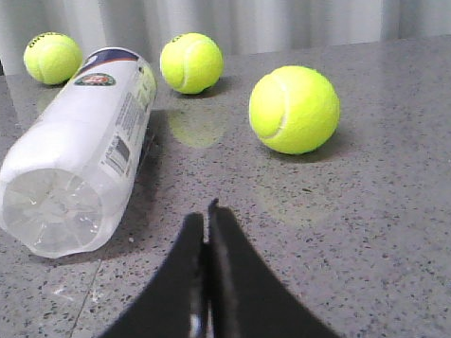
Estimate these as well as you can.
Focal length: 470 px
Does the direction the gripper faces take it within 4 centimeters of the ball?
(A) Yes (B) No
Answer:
B
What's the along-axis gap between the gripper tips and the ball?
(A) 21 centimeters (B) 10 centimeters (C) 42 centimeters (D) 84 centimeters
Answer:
A
